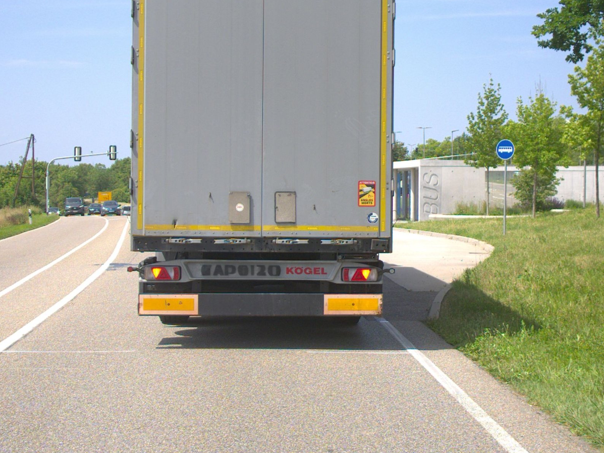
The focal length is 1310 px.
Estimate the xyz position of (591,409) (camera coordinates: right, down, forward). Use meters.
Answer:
(1.98, 1.25, 9.01)

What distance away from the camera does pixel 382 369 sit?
38.0ft

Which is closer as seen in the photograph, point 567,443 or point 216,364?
point 567,443

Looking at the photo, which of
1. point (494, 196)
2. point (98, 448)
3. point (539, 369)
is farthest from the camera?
point (494, 196)

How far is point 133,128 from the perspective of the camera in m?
12.1

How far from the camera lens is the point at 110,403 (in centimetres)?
947

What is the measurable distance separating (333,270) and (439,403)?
10.1ft

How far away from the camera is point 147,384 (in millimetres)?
10503

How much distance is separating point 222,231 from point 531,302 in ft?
20.0

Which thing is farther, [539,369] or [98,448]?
[539,369]

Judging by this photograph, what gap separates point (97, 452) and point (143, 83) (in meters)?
5.03

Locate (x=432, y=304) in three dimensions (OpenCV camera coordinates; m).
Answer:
(1.81, 1.08, 18.27)

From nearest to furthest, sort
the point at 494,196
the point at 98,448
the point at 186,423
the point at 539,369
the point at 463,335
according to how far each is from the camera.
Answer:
the point at 98,448, the point at 186,423, the point at 539,369, the point at 463,335, the point at 494,196

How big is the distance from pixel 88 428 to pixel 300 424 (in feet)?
4.56

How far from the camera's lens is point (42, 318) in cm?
1578

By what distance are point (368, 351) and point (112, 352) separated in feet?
8.07

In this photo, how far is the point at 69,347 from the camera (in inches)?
496

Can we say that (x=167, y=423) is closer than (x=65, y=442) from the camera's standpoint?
No

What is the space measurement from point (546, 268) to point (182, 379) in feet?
40.6

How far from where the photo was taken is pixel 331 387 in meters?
10.5

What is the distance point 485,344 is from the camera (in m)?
13.0

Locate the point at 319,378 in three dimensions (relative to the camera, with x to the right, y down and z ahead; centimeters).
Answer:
(14, 125, 1081)

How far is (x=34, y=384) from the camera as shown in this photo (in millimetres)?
10369
